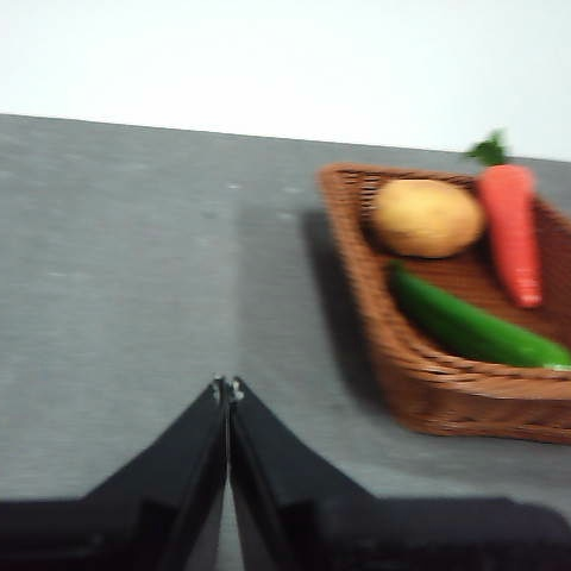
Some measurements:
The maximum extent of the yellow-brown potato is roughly 0.089 m.
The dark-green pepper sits 0.320 m from the camera.
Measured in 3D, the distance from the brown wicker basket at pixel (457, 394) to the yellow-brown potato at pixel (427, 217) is 0.204 m.
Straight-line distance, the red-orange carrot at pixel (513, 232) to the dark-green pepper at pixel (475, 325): 0.136 m.
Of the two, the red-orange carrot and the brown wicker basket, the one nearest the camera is the brown wicker basket.
